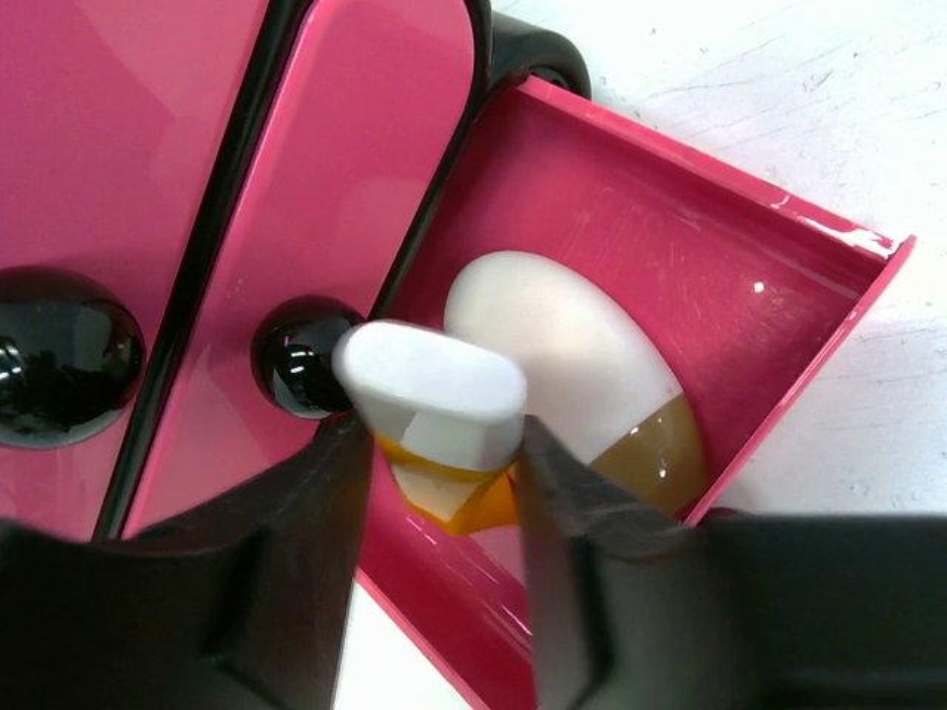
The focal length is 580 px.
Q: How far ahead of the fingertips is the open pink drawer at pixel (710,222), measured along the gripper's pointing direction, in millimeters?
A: ~54 mm.
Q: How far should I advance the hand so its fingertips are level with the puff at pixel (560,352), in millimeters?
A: ~26 mm.
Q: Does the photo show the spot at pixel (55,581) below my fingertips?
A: Yes.
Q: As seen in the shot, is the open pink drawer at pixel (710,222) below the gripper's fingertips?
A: No.
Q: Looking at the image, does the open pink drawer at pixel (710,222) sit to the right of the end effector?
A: Yes.
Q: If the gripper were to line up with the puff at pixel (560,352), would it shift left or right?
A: Right.
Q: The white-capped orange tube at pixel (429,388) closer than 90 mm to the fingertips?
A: Yes.
